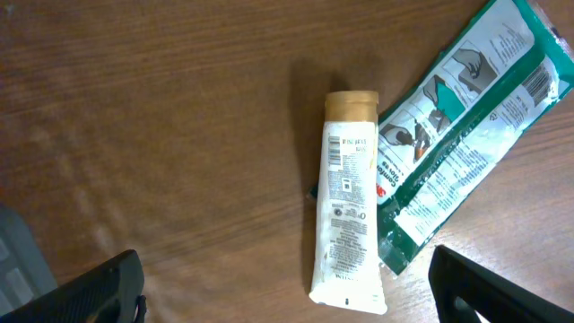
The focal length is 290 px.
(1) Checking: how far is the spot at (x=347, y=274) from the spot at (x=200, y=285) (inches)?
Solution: Roughly 5.7 in.
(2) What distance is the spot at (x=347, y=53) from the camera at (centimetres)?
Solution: Roughly 29.0 cm.
